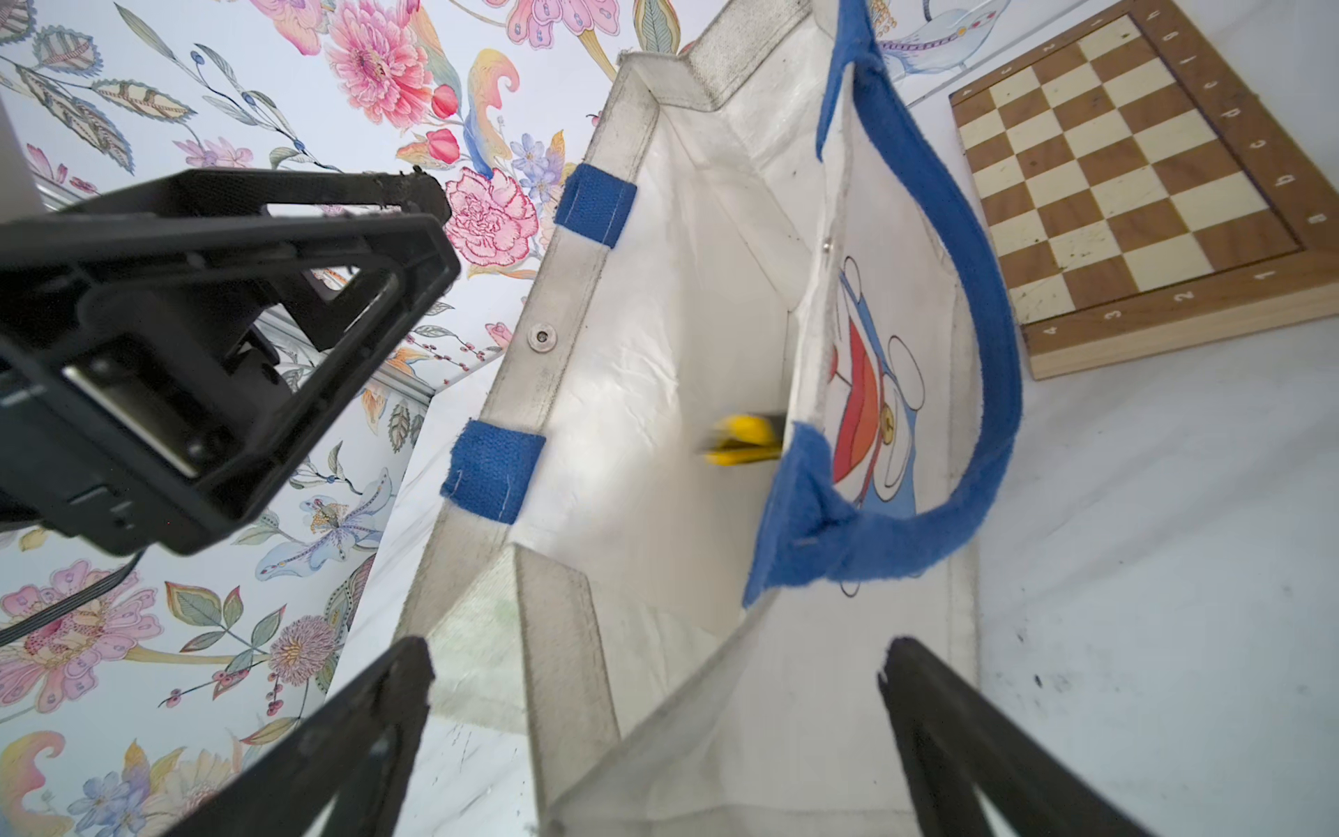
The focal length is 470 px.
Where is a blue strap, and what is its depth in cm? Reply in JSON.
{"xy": [597, 196], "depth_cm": 26.2}
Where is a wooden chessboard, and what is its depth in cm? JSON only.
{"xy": [1160, 207], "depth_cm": 25.0}
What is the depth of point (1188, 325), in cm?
23.0
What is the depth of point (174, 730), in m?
0.60
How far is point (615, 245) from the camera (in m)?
0.27
